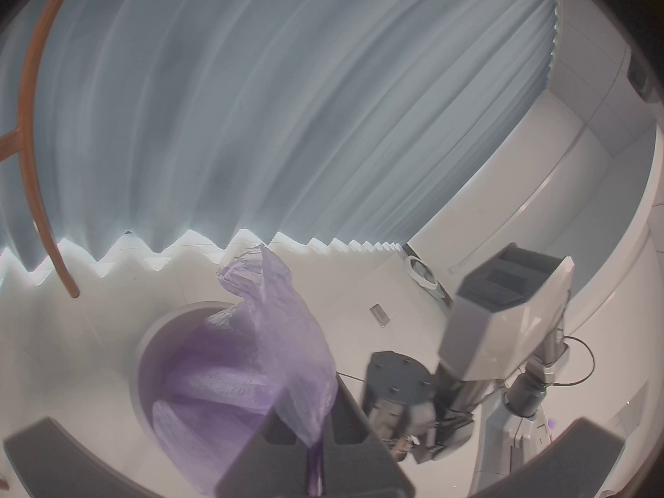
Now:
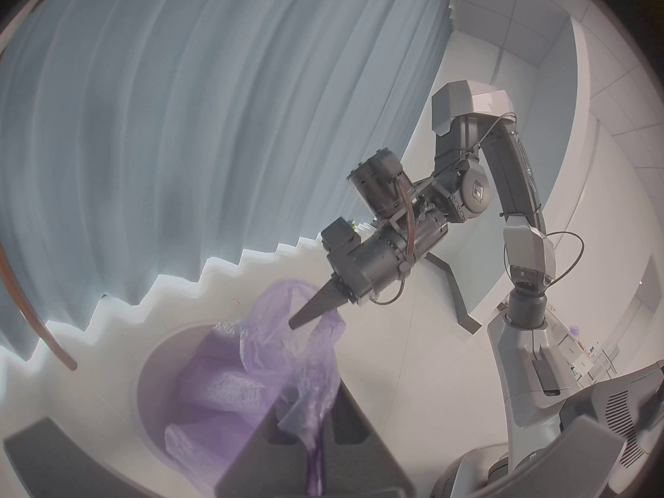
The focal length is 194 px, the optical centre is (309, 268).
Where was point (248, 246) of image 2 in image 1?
[283, 231]
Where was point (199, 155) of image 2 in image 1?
[272, 129]
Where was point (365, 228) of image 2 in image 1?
[395, 249]
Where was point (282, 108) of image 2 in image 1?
[368, 110]
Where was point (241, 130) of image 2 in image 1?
[319, 116]
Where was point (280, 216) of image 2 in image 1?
[325, 213]
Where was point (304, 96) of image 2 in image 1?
[391, 104]
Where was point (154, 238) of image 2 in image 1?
[197, 194]
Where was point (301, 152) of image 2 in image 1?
[368, 158]
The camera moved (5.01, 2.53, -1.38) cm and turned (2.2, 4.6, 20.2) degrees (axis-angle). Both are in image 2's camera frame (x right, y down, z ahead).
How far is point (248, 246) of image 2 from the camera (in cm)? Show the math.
Same point in image 1: (283, 231)
Lens distortion: small
With the camera's turn undone = (283, 231) rotated by (-2.2, -4.6, -20.2) degrees = (257, 252)
Shift in x = 257 − 248 = 9 px, too small to triangulate
Depth ≈ 87.5 cm
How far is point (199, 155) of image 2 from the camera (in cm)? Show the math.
Same point in image 1: (272, 129)
Lens distortion: too large to triangulate
Depth ≈ 39.2 cm
